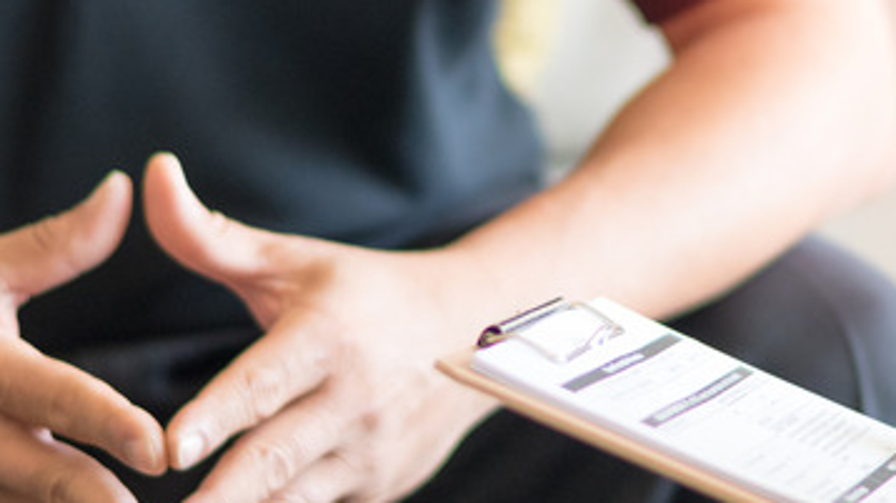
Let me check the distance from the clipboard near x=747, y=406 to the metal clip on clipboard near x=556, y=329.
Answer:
It's about 2.3 inches.
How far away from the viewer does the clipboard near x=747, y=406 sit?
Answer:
I'd estimate 28.9 inches.
